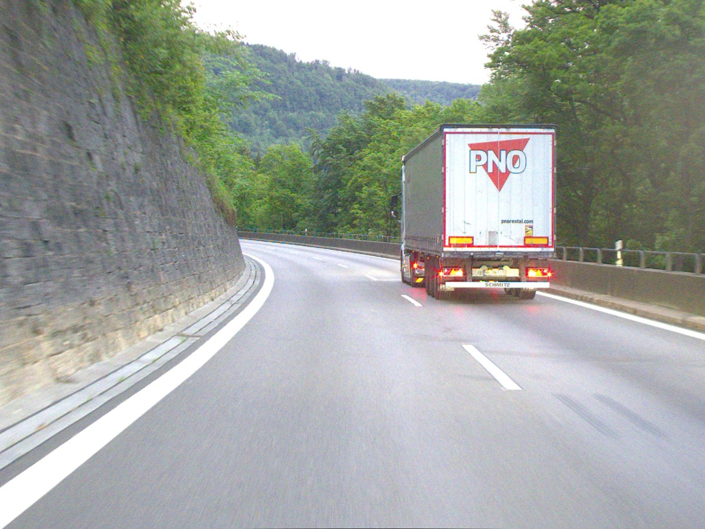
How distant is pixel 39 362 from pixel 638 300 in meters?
21.6

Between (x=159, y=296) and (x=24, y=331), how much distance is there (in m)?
9.16

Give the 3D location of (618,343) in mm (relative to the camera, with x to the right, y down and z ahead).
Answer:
(3817, 1126, 21647)

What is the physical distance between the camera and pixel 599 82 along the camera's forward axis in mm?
56567

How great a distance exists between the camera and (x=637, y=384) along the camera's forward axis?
15588 millimetres

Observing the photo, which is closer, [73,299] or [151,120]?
[73,299]

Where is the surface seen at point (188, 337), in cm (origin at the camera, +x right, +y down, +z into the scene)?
(-240, 107, 2216)

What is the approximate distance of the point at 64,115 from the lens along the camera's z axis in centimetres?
1834

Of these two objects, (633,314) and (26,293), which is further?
(633,314)

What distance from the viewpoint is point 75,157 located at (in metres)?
18.5

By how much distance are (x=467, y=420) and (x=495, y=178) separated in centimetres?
2045

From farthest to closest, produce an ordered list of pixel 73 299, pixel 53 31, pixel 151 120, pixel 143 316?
pixel 151 120 > pixel 143 316 > pixel 53 31 > pixel 73 299

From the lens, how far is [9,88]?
15614 mm

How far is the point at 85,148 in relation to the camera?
19.3 meters

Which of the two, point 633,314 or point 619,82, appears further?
point 619,82

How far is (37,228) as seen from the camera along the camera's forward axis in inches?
601

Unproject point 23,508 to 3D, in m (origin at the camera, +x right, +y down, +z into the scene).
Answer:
(-1.82, 1.34, 8.39)

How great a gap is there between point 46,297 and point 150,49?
13672 millimetres

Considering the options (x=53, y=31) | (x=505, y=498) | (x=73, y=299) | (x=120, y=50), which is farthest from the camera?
(x=120, y=50)

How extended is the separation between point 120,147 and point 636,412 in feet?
37.5

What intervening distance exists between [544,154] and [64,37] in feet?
49.6

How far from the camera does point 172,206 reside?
2764cm

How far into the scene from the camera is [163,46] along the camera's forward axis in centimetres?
2817
